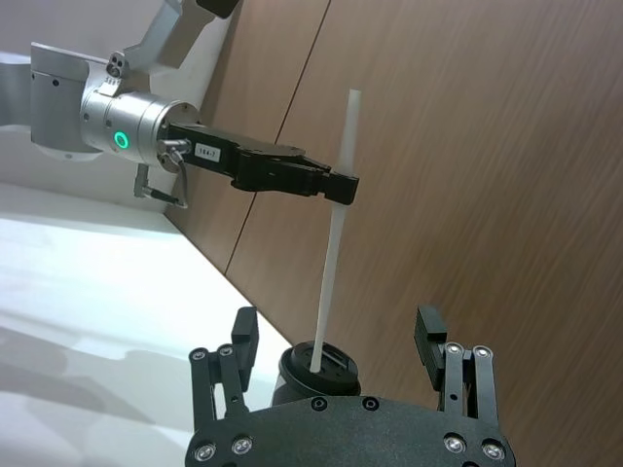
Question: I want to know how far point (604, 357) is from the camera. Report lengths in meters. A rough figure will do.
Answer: 0.35 meters

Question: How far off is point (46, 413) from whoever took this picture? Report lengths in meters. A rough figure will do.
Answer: 0.34 meters

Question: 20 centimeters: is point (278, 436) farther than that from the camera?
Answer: No

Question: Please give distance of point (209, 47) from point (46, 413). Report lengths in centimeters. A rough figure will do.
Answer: 84 centimeters

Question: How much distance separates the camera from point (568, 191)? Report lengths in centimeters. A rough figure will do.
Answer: 39 centimeters

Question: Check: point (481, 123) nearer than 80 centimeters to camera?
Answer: Yes

